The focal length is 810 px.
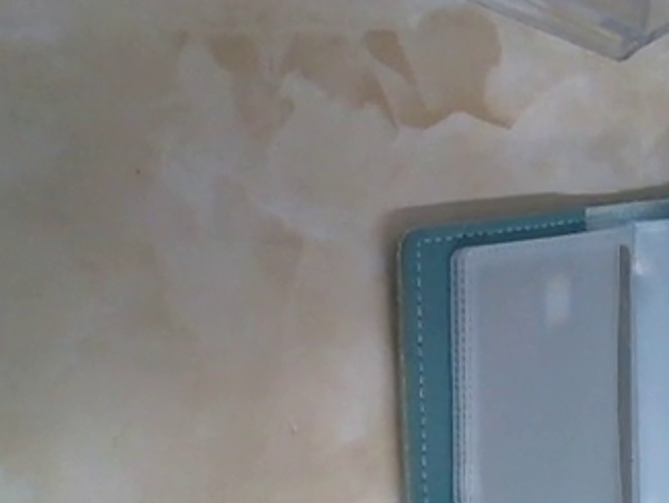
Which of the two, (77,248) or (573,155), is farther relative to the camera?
(573,155)

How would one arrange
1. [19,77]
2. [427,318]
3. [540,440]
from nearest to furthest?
1. [19,77]
2. [427,318]
3. [540,440]

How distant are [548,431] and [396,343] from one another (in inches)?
1.84

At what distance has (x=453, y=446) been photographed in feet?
0.58

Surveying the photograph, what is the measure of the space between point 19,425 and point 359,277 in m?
0.07

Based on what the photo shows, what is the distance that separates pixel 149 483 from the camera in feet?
0.47

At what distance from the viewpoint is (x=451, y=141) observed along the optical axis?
18.3 centimetres

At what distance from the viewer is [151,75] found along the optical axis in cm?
13.9

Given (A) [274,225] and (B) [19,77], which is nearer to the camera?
(B) [19,77]

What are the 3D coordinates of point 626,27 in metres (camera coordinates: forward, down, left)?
(0.219, -0.059, -0.076)

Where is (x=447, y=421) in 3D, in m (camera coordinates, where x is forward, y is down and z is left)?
(0.176, 0.036, -0.024)

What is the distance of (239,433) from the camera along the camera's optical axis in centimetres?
15.3

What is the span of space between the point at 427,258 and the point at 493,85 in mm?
47

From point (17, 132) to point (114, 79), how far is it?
0.02 meters

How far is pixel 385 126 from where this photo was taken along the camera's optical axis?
0.563 feet

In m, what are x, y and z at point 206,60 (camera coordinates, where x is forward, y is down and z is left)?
(0.146, -0.035, 0.023)

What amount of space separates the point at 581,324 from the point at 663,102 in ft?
0.24

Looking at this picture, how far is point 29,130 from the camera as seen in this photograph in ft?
0.42

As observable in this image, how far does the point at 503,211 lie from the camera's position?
7.66 inches

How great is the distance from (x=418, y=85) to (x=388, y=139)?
0.048 ft

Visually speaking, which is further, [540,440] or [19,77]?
[540,440]

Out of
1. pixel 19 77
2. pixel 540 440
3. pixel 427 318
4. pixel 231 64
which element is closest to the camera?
pixel 19 77

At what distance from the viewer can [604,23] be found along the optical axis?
0.21 meters
